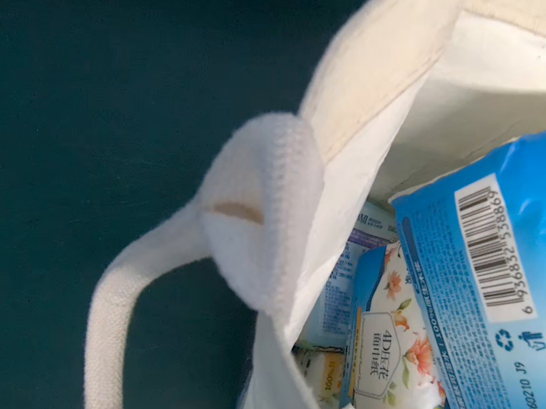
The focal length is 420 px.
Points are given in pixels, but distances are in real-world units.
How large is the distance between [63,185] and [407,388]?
0.913ft

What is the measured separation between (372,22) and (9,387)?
13.57 inches

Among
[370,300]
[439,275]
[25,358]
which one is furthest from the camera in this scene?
[25,358]

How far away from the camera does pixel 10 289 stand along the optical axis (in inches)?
12.89

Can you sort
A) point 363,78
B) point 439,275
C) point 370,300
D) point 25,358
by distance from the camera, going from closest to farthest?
point 363,78, point 439,275, point 370,300, point 25,358

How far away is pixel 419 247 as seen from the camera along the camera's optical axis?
151 millimetres

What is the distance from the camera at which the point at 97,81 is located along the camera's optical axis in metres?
0.347

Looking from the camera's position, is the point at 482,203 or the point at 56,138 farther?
the point at 56,138

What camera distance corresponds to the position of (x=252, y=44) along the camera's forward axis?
371 mm

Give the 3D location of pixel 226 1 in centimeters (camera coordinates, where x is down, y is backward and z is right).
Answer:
(-15.8, -37.0, -3.5)

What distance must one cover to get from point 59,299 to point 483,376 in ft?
0.970

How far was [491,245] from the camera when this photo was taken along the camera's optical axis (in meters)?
0.129

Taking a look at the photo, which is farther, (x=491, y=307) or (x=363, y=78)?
(x=491, y=307)

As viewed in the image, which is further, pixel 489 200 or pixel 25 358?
pixel 25 358

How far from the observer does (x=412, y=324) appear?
17.4cm

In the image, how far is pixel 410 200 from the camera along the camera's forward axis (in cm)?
15.3

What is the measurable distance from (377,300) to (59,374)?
0.811 ft

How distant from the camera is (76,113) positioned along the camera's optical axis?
343 millimetres

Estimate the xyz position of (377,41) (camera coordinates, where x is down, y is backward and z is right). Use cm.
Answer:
(-3.3, -8.9, 2.3)

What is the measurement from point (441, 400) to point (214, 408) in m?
0.225

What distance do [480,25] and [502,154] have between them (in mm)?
37

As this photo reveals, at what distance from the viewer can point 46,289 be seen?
0.331 meters

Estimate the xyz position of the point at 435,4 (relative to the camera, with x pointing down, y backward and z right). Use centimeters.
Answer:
(-4.3, -9.2, 3.8)
